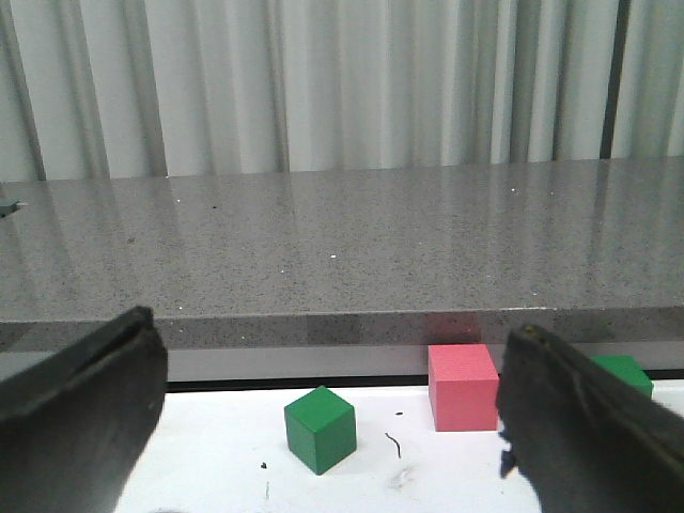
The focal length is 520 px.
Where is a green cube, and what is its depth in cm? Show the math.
Location: (320, 429)
Endpoints: (290, 450), (352, 405)
Span in the image = sqrt((352 - 290)^2 + (450 - 405)^2) = 77 px
Real span: about 7.5 cm
Depth = focal length * real span / span in the image = 520 * 7.5 / 77 = 50.6 cm
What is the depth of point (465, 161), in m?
1.171
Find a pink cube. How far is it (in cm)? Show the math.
Location: (463, 386)
Endpoints: (462, 344), (462, 431)
Span in the image = 431 - 344 = 87 px
Real span: about 8.4 cm
Depth = focal length * real span / span in the image = 520 * 8.4 / 87 = 50.2 cm
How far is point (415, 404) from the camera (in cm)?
55.9
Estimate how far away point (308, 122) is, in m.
1.122
